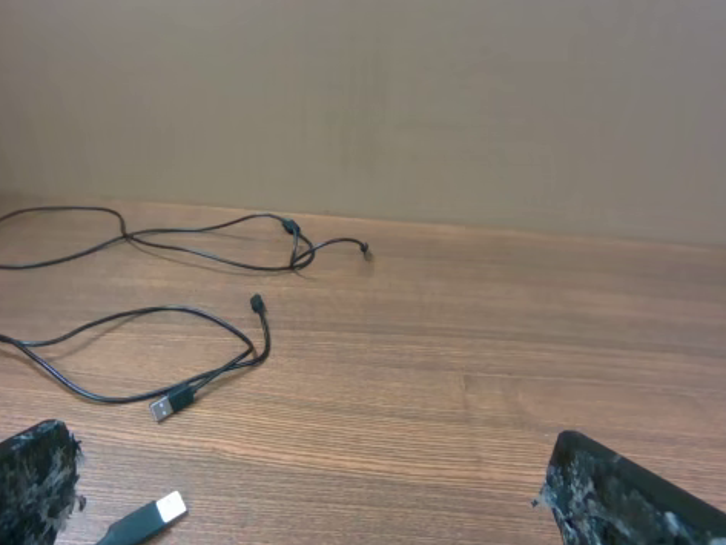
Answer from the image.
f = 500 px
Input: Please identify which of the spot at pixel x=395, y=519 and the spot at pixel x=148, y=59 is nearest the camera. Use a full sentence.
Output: Out of the spot at pixel x=395, y=519 and the spot at pixel x=148, y=59, closest to the camera is the spot at pixel x=395, y=519.
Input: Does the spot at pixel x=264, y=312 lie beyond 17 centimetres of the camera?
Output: Yes
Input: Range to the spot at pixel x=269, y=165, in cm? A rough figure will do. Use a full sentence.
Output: The range from the camera to the spot at pixel x=269, y=165 is 60 centimetres.
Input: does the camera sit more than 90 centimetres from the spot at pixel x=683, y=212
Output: No
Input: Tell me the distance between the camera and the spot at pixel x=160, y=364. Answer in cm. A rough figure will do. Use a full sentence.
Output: Measured from the camera, the spot at pixel x=160, y=364 is 36 centimetres away.
